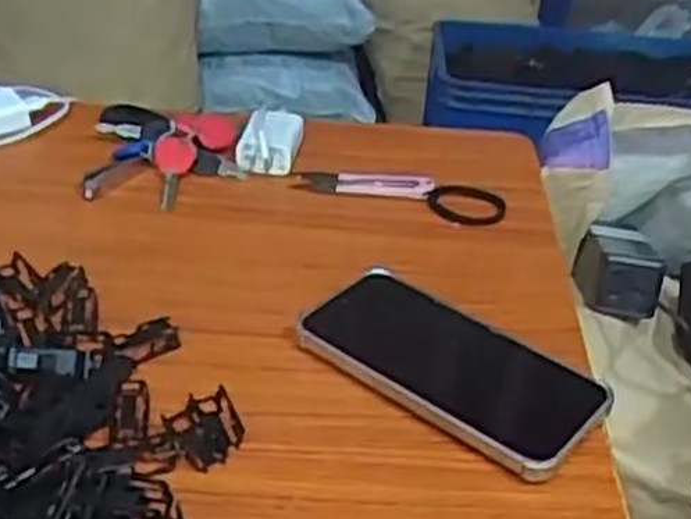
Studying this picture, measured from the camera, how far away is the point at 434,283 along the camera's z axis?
59.8cm

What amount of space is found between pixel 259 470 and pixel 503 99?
1218mm

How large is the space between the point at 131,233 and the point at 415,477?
268 mm

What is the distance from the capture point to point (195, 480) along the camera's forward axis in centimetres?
46.1

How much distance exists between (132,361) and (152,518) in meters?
0.108

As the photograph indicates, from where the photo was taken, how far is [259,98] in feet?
6.733

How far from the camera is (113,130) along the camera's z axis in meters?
0.719

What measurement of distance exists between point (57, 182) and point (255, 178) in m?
0.139

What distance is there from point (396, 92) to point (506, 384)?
1.518m

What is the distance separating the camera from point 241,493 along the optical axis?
0.457 m

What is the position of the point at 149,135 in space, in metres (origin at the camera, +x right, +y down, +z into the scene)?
(-0.143, -0.090, 0.712)

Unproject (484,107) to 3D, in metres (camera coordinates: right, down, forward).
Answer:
(0.224, -0.243, 1.559)

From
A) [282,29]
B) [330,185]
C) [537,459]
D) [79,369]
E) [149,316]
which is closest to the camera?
[537,459]

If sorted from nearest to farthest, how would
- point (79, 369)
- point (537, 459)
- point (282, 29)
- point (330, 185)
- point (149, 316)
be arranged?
point (537, 459)
point (79, 369)
point (149, 316)
point (330, 185)
point (282, 29)

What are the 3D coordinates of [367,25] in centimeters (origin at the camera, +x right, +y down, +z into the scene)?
(4.4, -45.8, 192.2)

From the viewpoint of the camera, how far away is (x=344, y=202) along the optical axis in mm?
671

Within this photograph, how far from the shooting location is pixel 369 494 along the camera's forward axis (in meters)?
0.460

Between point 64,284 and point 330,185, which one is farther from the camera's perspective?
point 330,185

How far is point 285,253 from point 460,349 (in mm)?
147

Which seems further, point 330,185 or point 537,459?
point 330,185

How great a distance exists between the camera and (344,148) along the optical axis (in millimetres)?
738

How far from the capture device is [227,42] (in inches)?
79.09
